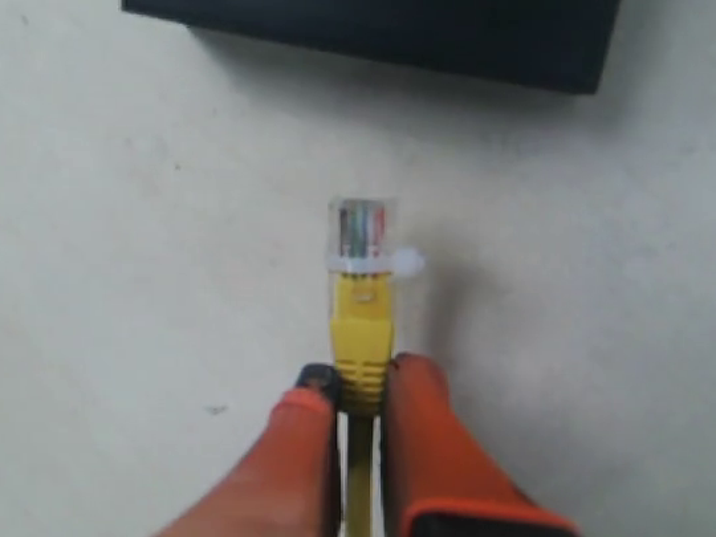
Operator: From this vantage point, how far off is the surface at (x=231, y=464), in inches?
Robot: 6.3 inches
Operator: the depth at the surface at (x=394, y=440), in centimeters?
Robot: 9.1 centimeters
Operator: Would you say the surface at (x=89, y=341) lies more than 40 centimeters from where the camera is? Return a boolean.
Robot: false
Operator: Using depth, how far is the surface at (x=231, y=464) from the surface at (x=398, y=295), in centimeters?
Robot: 6.0 centimeters
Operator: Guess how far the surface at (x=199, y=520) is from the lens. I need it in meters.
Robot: 0.071 meters
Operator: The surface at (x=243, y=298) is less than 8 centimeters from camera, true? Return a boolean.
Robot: false
